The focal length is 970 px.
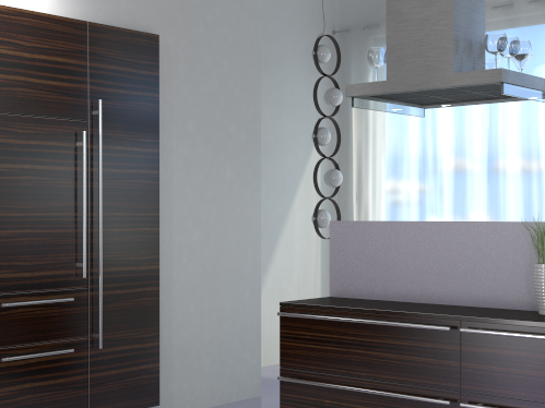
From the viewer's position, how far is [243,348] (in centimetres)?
695

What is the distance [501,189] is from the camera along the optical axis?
27.1ft

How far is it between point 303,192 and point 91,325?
3.56 meters

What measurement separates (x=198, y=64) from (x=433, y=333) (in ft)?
9.04

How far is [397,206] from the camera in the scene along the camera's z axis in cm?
889

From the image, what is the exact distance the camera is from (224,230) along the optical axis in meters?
6.80

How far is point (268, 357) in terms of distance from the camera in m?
8.53

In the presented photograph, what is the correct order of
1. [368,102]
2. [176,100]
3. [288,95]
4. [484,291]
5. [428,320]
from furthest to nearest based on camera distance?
[288,95] > [176,100] > [368,102] > [484,291] > [428,320]

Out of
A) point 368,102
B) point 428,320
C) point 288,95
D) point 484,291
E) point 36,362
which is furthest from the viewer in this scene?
point 288,95

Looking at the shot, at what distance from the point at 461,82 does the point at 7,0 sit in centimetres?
255

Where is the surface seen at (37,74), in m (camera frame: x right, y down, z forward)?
(-1.34, -0.74, 5.47)

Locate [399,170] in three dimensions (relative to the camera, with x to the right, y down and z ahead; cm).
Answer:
(114, -30, 888)

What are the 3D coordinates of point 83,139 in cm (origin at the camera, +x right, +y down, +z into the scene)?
(-112, -38, 568)

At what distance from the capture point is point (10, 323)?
209 inches

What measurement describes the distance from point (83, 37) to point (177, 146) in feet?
3.45

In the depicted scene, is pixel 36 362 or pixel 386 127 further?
pixel 386 127

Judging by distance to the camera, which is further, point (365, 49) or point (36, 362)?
point (365, 49)

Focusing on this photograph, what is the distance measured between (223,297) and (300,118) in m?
2.65

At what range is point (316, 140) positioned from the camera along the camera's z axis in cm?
799

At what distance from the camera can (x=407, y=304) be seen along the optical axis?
5220mm

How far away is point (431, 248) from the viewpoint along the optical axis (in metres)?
5.30

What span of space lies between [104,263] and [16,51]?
54.0 inches

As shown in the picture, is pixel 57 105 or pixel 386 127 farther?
pixel 386 127
